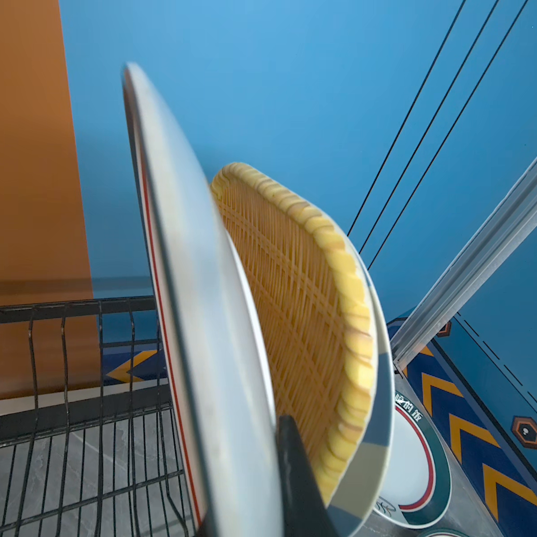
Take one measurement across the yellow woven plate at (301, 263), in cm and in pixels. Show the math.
Real size ≈ 11.9 cm
Opposite edges: (272, 180), (353, 454)
Apparent size = √((353 − 272)² + (454 − 180)²) = 286 px
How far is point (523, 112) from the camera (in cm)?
37.7
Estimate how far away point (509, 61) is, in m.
0.326
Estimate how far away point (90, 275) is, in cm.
34.3
